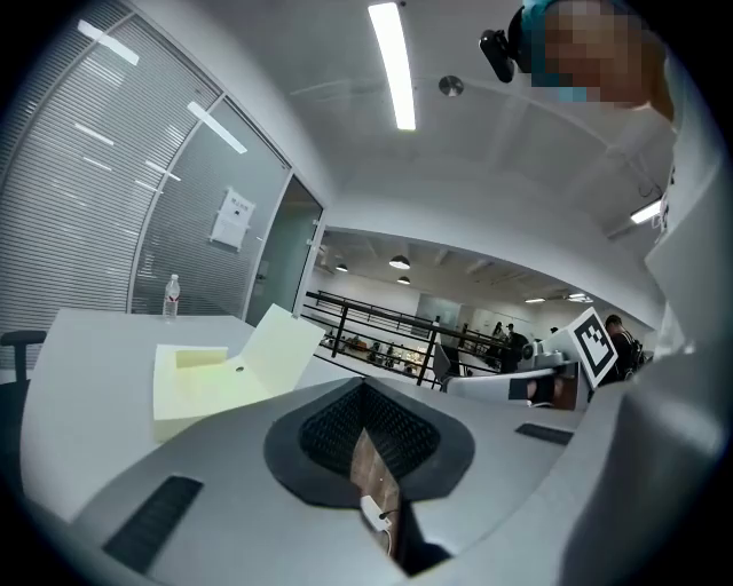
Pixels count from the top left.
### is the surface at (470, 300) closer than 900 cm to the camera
yes

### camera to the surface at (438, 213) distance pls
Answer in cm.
221.3 cm

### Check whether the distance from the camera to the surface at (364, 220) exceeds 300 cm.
no

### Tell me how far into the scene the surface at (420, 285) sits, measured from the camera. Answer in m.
5.356 m

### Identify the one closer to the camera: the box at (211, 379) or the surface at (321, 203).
the box at (211, 379)

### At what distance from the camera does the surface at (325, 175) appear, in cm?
222.9 cm

